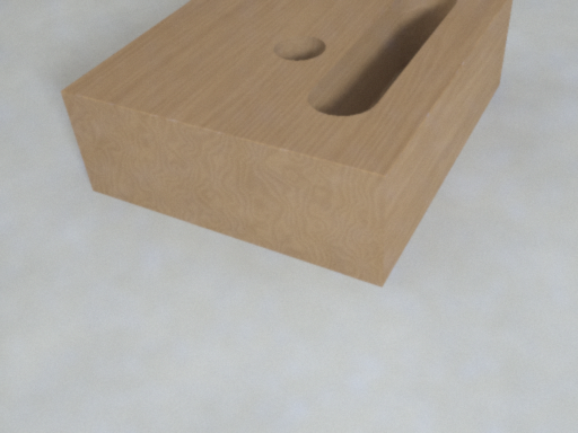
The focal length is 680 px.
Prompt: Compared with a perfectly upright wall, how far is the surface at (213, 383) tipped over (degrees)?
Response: 90°

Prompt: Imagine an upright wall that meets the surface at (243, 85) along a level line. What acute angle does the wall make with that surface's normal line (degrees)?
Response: 0°

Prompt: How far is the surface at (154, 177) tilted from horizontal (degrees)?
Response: 90°

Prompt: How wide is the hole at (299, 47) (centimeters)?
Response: 2.6 cm

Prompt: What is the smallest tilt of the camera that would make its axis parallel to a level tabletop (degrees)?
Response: 41°

